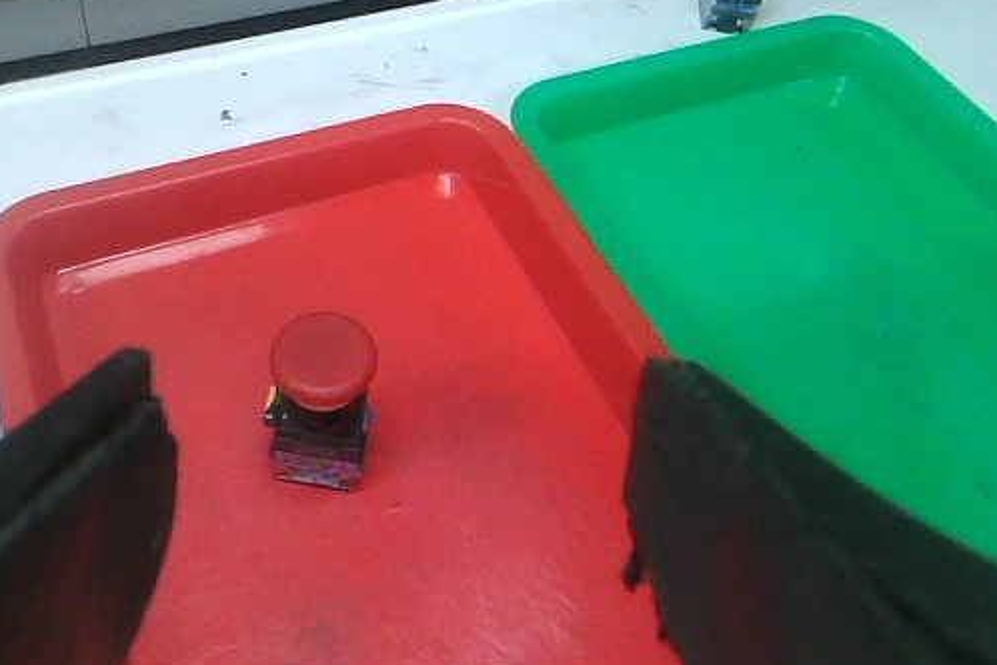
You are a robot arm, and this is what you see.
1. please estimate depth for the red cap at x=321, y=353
0.349 metres
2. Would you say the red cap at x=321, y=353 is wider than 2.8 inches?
nope
